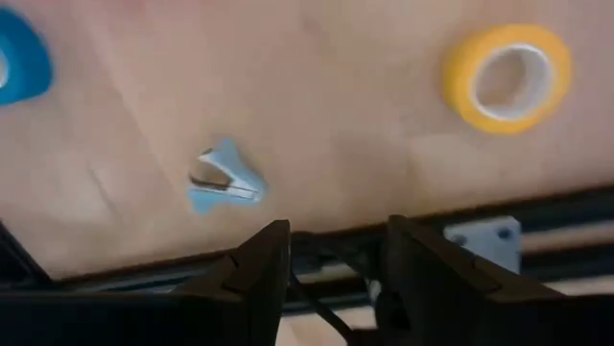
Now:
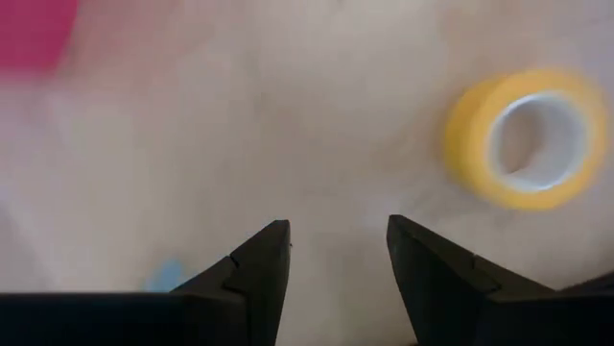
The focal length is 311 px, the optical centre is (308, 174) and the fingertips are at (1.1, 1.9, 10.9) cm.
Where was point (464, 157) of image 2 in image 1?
[454, 89]
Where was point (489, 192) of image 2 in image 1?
[469, 118]
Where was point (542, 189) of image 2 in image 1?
[509, 120]
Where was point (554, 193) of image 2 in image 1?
[517, 124]
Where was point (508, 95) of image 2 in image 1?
[495, 43]
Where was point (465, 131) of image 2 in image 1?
[457, 68]
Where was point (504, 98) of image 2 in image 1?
[491, 45]
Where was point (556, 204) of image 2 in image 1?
[519, 131]
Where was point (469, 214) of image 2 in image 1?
[451, 134]
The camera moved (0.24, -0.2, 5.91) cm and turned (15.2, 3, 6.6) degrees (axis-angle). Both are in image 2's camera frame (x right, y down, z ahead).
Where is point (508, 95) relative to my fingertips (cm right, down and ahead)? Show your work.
Match in image 1: (495, 43)
Lens distortion: small
Corrected for the turn = (495, 43) rotated by (-15.2, -3, -6.6) degrees = (450, 117)
Parallax in x = 450 - 508 = -58 px
Pixels from centre = 450 - 308 = 142 px
Depth = (focal length * move right - pixels from centre * move ahead) / parallax = (311 * 0.24 - 142 * 5.91) / (-58) = (74.64 - 839.22) / (-58) = -764.58 / (-58) = 13.2 cm
Right of the camera = (x - centre x) * depth / focal length = (508 - 308) * 13.2 / 311 = 8.5 cm
Down from the camera = (y - centre y) * depth / focal length = (95 - 174) * 13.2 / 311 = -3.4 cm
From the fingertips = (right, down, depth) - fingertips = (8.5, -3.4, 13.2) - (1.1, 1.9, 10.9) = (7.4, -5.3, 2.3) cm
Between the fingers? no
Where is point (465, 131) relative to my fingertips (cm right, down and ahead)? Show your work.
Match in image 1: (457, 68)
Lens distortion: small
Corrected for the turn = (457, 68) rotated by (-15.2, -3, -6.6) degrees = (422, 141)
Parallax in x = 422 - 465 = -43 px
Pixels from centre = 422 - 308 = 114 px
Depth = (focal length * move right - pixels from centre * move ahead) / parallax = (311 * 0.24 - 114 * 5.91) / (-43) = (74.64 - 673.74) / (-43) = -599.1 / (-43) = 13.9 cm
Right of the camera = (x - centre x) * depth / focal length = (465 - 308) * 13.9 / 311 = 7.0 cm
Down from the camera = (y - centre y) * depth / focal length = (131 - 174) * 13.9 / 311 = -1.9 cm
From the fingertips = (right, down, depth) - fingertips = (7.0, -1.9, 13.9) - (1.1, 1.9, 10.9) = (5.9, -3.8, 3.0) cm
Between the fingers? no
